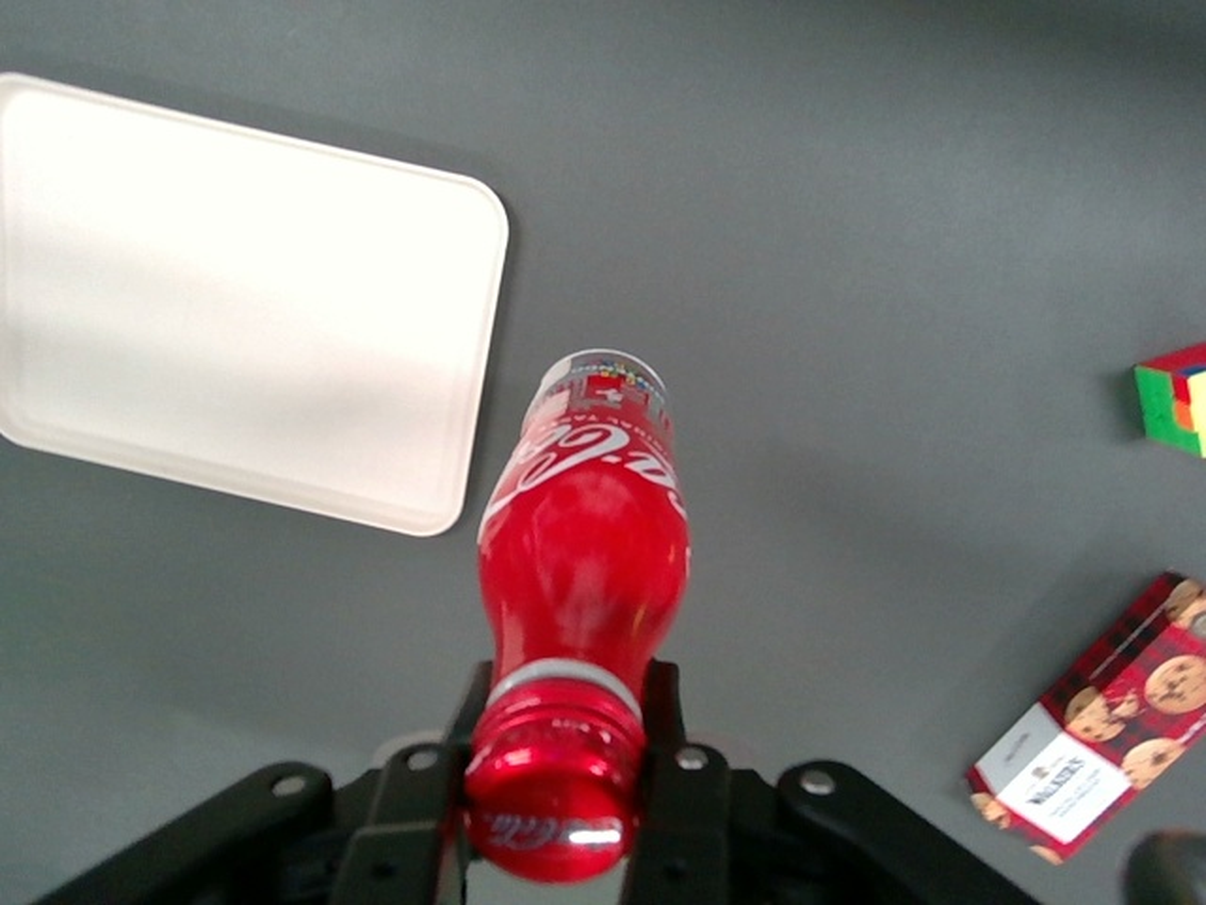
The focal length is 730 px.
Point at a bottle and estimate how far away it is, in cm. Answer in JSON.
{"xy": [585, 551], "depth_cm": 15.1}
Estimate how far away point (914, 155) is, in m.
0.483
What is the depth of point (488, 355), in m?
0.534
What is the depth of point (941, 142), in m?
0.480
